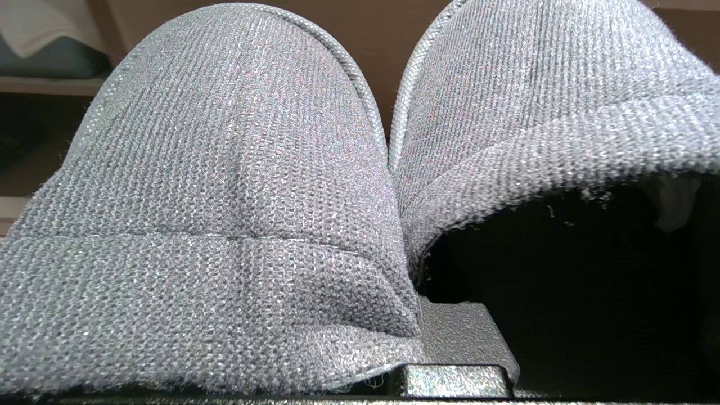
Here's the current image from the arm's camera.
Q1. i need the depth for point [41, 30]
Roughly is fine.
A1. The distance from the camera to point [41, 30] is 60 centimetres.

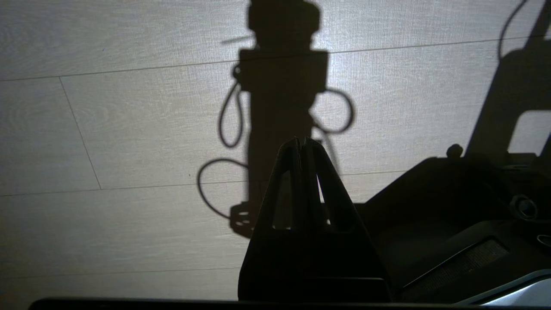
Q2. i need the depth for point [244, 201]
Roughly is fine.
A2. The distance from the camera to point [244, 201] is 50 centimetres.

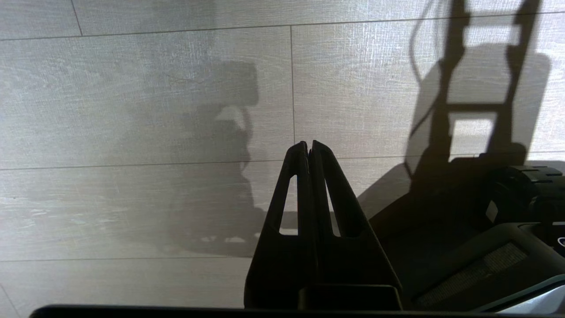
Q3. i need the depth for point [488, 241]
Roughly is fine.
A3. The distance from the camera to point [488, 241] is 30 centimetres.

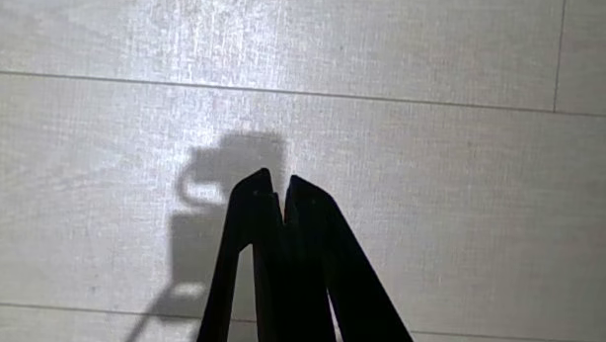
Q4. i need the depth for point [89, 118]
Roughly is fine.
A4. The distance from the camera to point [89, 118] is 52 centimetres.

